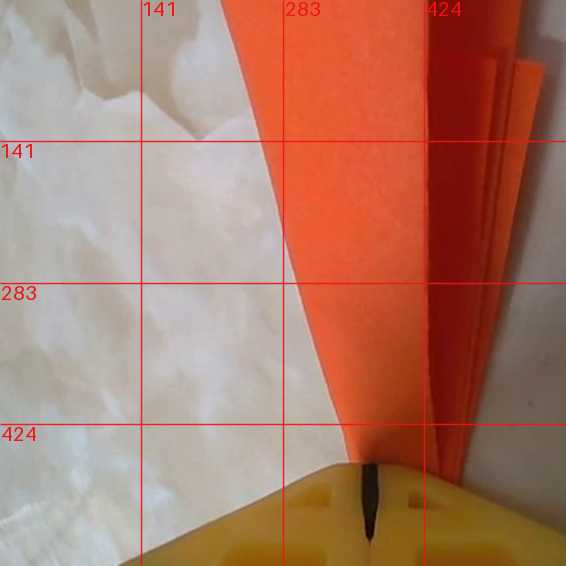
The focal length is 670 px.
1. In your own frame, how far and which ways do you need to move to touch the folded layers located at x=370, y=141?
1 millimetre left, 50 millimetres up, 7 millimetres forward
